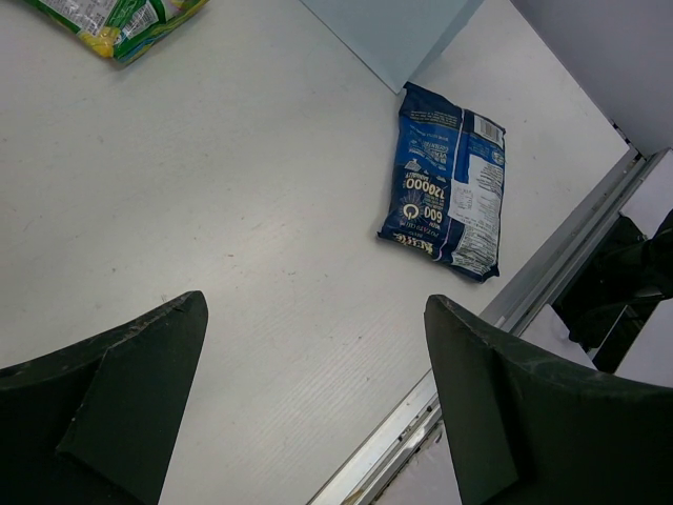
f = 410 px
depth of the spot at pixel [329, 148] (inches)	17
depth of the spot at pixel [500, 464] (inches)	3
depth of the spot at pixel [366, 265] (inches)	16
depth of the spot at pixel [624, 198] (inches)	22
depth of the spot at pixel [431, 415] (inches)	15
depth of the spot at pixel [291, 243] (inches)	15
